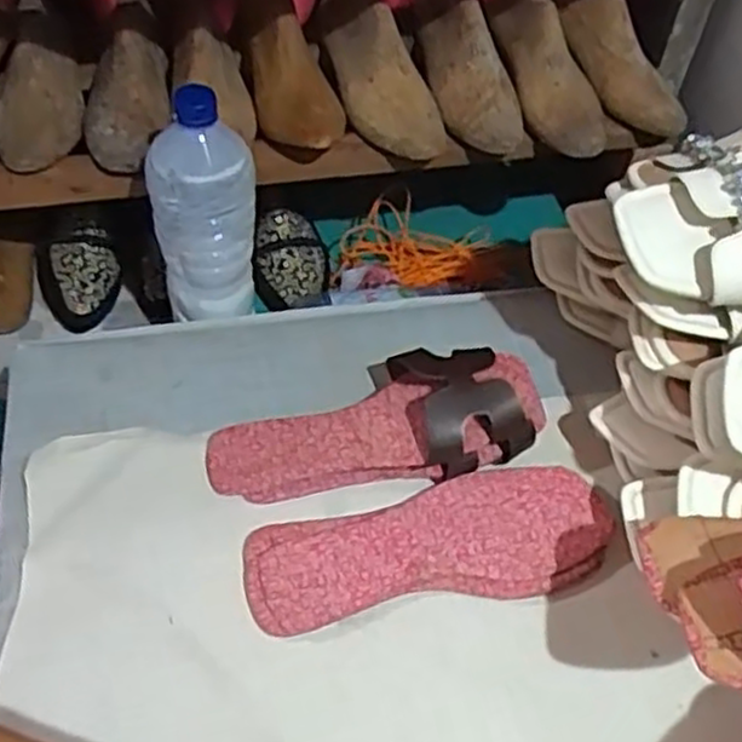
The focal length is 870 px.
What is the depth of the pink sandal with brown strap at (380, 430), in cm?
63.7
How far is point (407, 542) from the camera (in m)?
0.58
